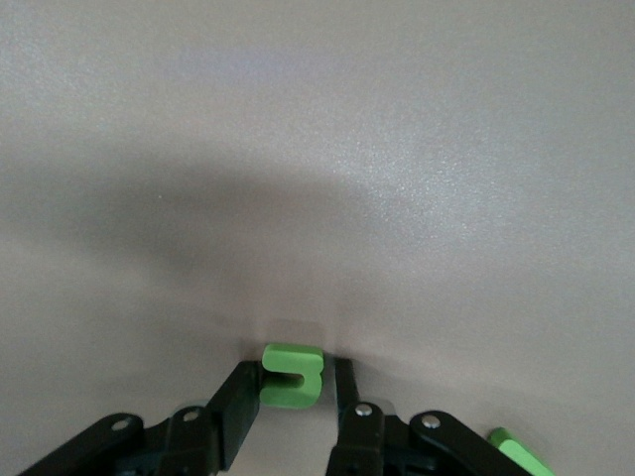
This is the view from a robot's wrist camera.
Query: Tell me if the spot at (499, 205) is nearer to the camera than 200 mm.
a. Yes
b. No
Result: a
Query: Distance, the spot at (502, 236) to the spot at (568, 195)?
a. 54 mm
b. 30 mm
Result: b
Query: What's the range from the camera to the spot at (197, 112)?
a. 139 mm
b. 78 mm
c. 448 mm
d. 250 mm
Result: a
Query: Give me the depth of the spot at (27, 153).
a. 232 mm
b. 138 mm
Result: b
